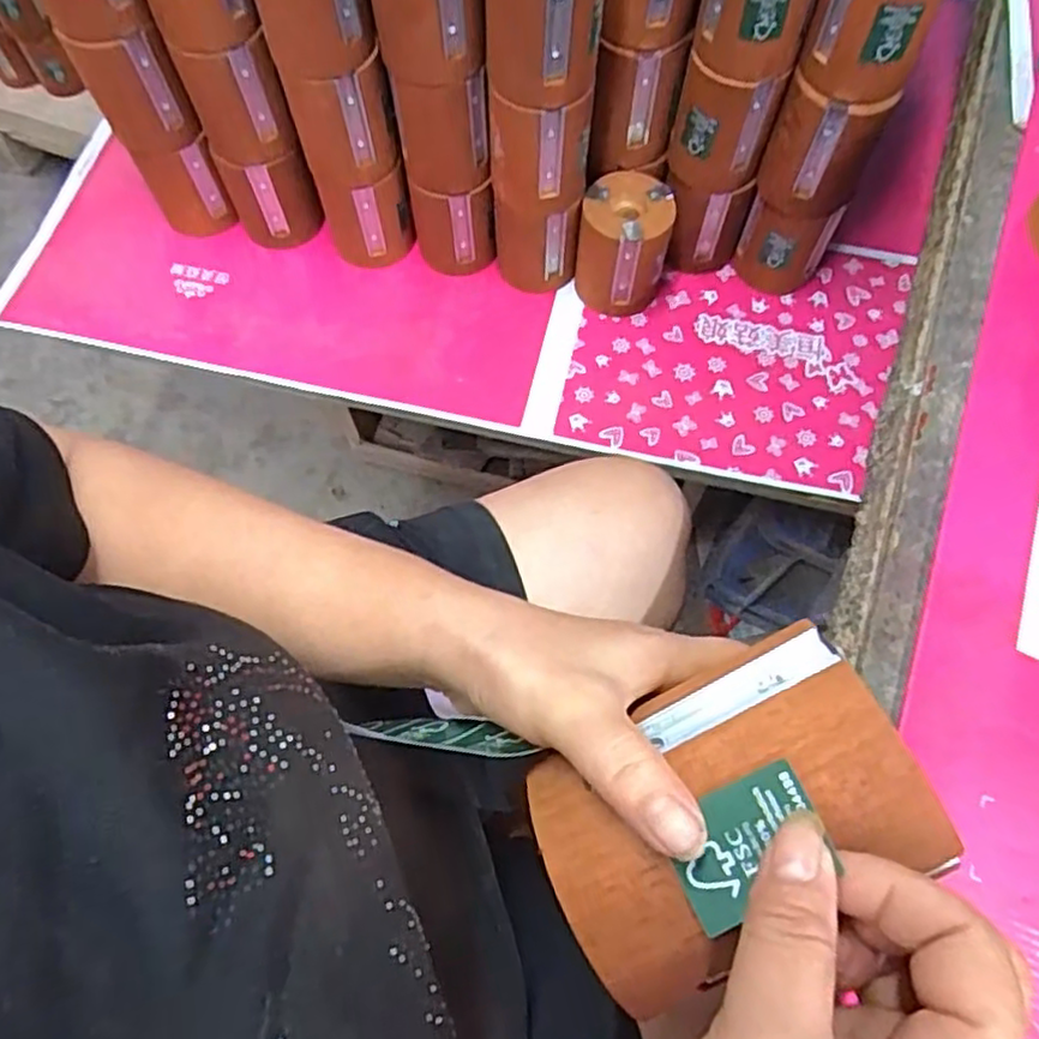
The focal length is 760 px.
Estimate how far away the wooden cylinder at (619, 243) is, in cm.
69.3
